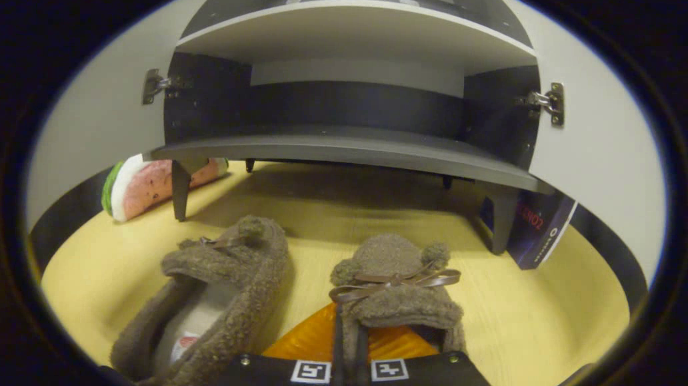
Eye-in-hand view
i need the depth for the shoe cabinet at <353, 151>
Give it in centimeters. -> 18.1 cm.
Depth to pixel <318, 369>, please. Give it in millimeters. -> 53 mm.
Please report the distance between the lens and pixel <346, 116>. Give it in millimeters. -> 427 mm.
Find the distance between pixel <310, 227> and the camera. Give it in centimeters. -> 26.8 cm.
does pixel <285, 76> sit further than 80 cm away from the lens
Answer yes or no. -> No.
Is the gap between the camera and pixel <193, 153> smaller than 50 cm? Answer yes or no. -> Yes.
